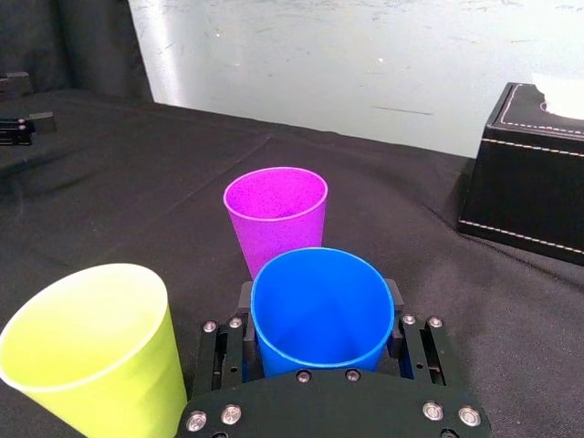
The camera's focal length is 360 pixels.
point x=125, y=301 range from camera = 0.18 m.
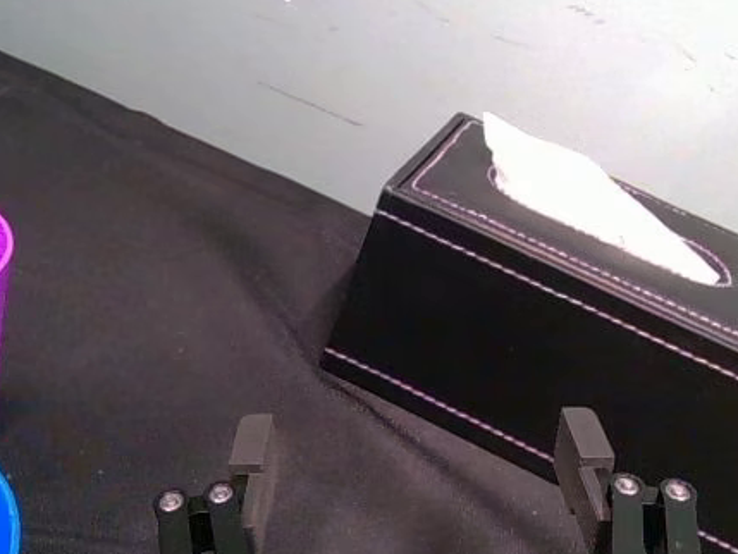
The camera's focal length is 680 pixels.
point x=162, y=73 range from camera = 0.75 m.
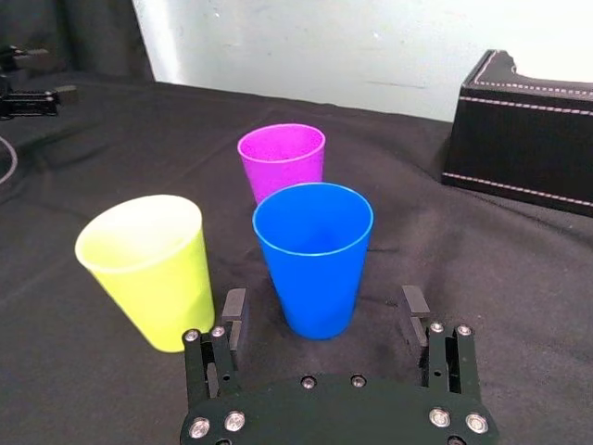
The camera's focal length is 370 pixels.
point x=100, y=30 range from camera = 0.82 m.
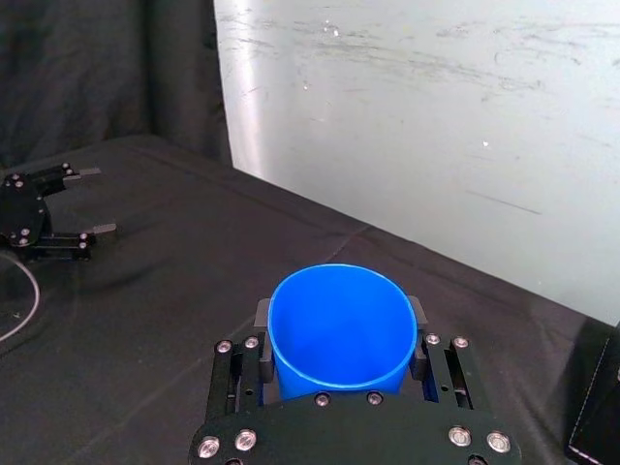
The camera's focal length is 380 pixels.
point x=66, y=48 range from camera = 0.65 m.
